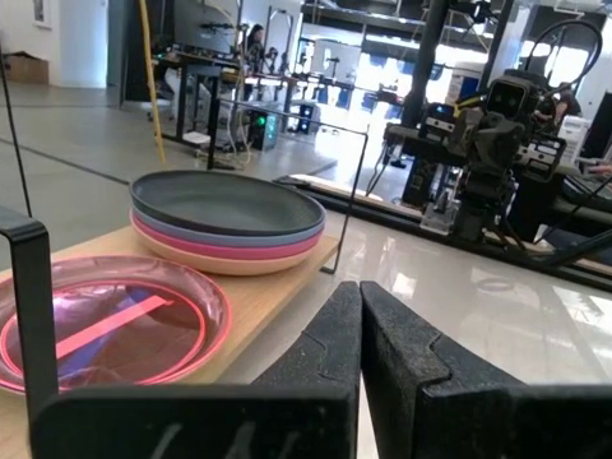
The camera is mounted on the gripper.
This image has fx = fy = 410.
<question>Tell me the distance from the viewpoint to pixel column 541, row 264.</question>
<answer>Pixel column 541, row 264 appears at a camera distance of 0.68 meters.</answer>
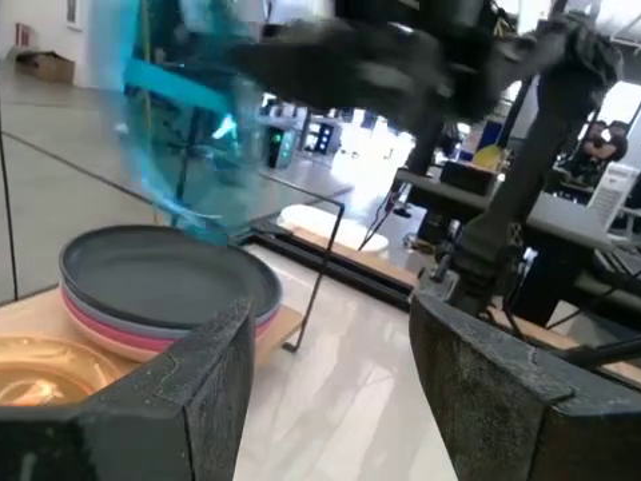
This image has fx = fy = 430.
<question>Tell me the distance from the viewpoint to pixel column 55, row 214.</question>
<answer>Pixel column 55, row 214 appears at a camera distance of 2.47 meters.</answer>
